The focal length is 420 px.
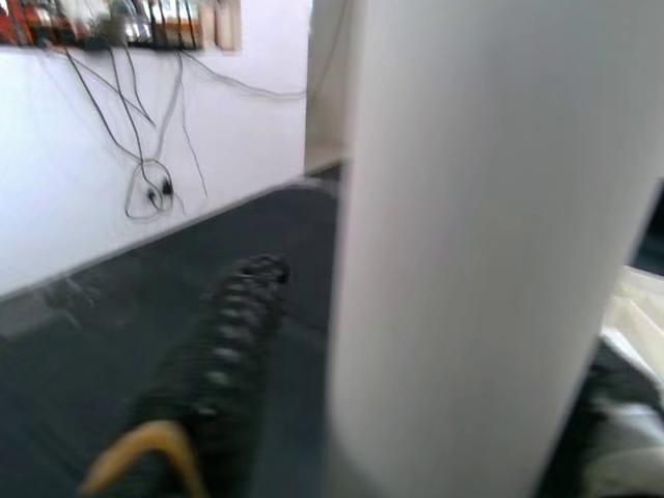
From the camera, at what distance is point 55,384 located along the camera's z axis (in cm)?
31.8

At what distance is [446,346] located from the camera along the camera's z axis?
0.058m

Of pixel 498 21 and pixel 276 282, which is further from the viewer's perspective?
pixel 276 282

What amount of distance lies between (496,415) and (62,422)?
329 millimetres

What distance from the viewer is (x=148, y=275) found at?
0.457m

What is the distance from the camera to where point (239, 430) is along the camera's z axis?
0.223 ft

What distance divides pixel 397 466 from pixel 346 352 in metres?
0.019

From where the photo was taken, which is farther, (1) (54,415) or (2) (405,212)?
(1) (54,415)

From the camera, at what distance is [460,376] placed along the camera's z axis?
5.9cm

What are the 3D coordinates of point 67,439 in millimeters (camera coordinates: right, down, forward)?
(-181, 129, 280)

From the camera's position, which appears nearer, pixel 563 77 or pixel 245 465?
pixel 563 77

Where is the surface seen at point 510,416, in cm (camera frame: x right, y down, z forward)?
(2.6, 2.5, 6.2)

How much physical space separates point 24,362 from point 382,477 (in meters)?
0.374

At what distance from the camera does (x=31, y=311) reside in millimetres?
384

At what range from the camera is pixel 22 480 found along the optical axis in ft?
0.833

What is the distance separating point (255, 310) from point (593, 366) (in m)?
0.056

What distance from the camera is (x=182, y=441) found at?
0.063m

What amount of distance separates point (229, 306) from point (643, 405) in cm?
6.7

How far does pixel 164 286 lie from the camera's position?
1.444 ft

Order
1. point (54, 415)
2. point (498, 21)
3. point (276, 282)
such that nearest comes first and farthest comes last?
point (498, 21), point (276, 282), point (54, 415)

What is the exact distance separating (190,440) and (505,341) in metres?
0.049

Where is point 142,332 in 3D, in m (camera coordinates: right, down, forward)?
(-0.176, 0.078, 0.377)

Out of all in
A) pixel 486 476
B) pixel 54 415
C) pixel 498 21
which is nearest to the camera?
pixel 498 21
